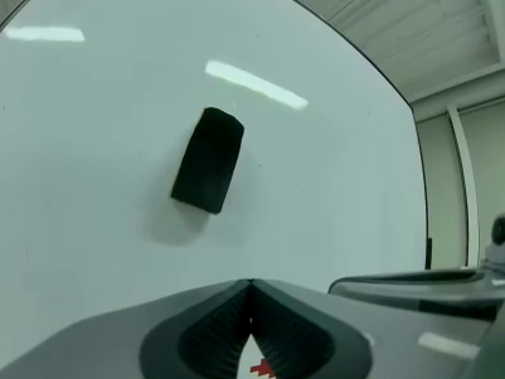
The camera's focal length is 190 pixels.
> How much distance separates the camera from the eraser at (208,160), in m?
The depth is 0.198 m.
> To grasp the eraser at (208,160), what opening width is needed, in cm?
It's about 5.6 cm across.
